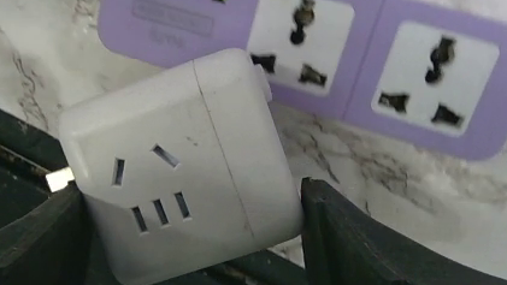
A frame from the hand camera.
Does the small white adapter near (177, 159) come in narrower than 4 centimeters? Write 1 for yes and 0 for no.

0

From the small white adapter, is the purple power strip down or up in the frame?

up

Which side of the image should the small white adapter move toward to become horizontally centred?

right

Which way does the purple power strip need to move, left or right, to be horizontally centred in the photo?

right

